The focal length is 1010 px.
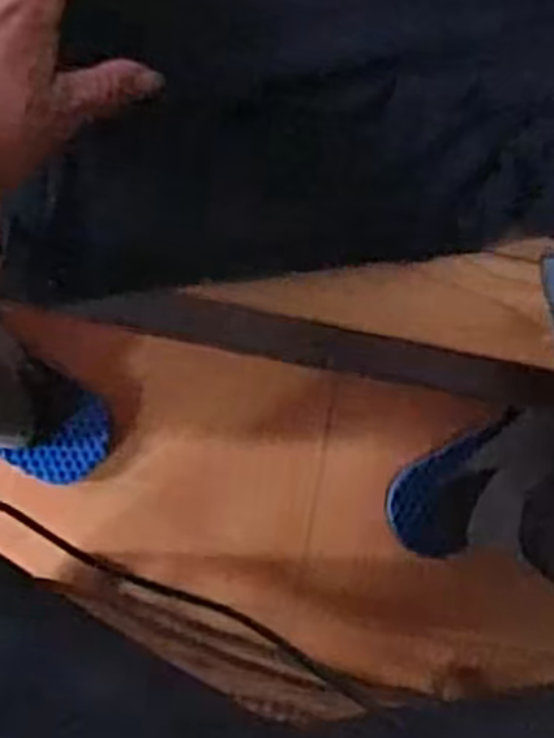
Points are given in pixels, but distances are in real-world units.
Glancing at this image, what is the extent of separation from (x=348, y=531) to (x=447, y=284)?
0.40 m

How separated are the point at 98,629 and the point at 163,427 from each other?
1.306ft

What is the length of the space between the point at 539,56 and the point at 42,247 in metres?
0.24

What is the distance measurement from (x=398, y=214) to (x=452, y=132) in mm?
45

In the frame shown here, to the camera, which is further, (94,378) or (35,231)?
(94,378)

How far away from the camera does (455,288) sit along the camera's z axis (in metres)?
0.47

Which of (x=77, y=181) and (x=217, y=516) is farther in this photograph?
(x=217, y=516)

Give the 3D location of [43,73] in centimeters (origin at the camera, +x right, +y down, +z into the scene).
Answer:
(-9.2, -11.6, 40.2)

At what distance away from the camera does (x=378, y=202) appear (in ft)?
1.54

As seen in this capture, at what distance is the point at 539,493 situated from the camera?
0.71 m

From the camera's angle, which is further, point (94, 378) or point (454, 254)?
point (94, 378)

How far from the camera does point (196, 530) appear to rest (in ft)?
2.74

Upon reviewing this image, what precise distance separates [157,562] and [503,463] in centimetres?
29.2

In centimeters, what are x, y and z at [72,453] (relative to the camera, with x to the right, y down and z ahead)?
(-16.2, 6.7, 80.4)

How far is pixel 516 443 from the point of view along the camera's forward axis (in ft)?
2.52

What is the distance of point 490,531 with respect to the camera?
2.539 feet

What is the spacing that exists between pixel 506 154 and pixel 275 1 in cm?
12.8

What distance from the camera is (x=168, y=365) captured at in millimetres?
842

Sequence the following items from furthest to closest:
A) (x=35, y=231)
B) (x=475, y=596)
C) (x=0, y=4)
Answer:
1. (x=475, y=596)
2. (x=35, y=231)
3. (x=0, y=4)

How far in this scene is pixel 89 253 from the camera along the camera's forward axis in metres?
0.46

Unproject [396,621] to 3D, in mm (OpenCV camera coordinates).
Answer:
(97, 204, 809)

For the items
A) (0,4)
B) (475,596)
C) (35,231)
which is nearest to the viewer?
(0,4)

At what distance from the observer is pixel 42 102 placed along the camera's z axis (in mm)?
396
